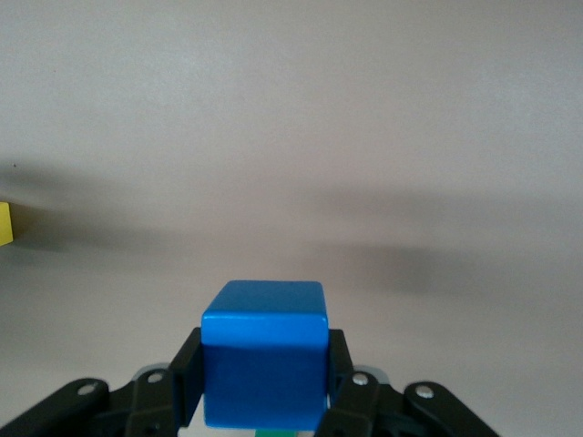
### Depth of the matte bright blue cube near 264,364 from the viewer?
That's 133 millimetres.

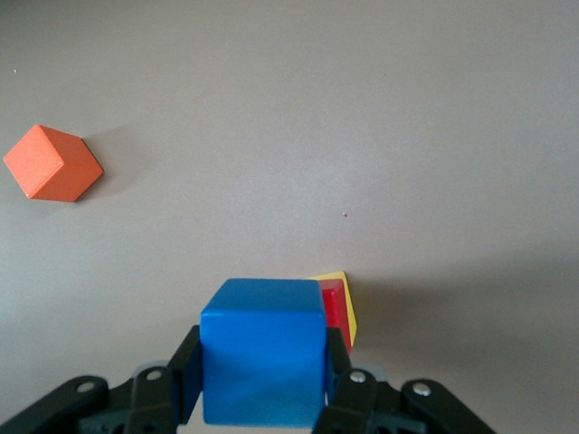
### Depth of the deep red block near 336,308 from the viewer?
That's 199 millimetres.

